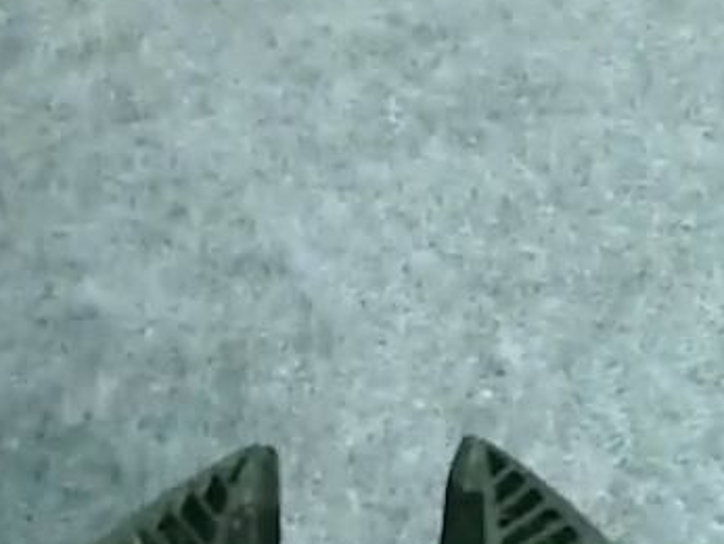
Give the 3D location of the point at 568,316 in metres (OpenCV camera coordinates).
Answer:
(0.043, 0.009, 0.198)

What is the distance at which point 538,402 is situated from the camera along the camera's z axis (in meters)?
0.19

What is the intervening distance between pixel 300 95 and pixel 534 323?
2.90 inches

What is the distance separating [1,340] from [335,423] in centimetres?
6.8

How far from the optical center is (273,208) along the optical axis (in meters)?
0.20

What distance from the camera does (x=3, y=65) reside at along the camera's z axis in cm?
21.1

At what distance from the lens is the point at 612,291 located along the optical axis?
20.2cm

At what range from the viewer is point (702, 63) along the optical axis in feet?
0.76

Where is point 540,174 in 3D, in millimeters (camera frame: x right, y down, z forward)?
(40, -22, 213)

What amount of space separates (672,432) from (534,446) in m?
0.03

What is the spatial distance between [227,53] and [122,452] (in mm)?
95

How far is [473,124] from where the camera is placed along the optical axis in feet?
0.71

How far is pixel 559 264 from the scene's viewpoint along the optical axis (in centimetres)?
20.3

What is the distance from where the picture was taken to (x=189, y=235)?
19.8cm

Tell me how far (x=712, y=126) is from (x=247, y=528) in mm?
160

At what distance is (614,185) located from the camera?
21.4 centimetres

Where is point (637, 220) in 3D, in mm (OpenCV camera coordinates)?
(61, -11, 210)
